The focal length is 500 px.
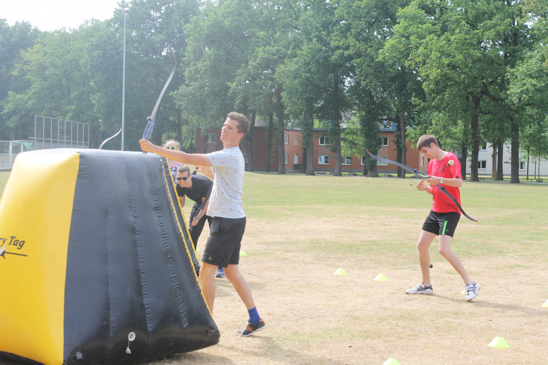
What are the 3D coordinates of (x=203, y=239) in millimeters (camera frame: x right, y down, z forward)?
(-1483, 1184, 10570)

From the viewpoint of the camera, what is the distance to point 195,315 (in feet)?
13.4

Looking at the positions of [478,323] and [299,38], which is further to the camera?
[299,38]

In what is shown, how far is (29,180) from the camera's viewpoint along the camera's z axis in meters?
3.91

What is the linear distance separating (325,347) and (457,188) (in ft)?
10.2

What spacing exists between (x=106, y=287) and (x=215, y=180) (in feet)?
4.63

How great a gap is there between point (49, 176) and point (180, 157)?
99cm

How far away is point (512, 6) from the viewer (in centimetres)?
4106

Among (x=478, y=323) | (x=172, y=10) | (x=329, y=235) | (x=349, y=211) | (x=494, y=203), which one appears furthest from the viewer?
(x=172, y=10)

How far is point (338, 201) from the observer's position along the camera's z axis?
21.0 meters

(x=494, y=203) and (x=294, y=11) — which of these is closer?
(x=494, y=203)

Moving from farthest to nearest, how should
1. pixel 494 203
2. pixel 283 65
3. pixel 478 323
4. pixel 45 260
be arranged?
pixel 283 65, pixel 494 203, pixel 478 323, pixel 45 260

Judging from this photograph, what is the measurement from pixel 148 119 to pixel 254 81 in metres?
50.4

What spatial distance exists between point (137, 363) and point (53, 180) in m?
1.55

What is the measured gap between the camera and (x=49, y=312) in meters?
3.56

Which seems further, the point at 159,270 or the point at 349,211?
the point at 349,211

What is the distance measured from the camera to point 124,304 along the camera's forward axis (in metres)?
3.71

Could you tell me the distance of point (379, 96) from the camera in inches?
1850

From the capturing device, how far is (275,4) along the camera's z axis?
185ft

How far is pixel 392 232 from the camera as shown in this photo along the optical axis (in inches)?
474

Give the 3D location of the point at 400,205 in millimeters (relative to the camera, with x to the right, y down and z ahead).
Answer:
(4844, 883, 19297)

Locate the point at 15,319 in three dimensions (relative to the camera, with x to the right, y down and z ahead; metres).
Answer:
(-1.90, 1.00, 3.71)

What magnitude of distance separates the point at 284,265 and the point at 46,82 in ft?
235
